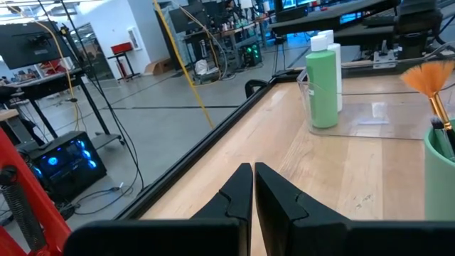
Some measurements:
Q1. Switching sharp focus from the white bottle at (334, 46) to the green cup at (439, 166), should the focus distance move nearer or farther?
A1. Nearer.

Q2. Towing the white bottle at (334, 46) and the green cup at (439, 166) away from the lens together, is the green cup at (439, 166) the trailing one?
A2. Yes.

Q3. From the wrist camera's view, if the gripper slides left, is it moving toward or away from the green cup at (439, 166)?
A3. Away from.

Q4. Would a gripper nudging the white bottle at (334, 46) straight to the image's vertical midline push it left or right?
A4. Left.

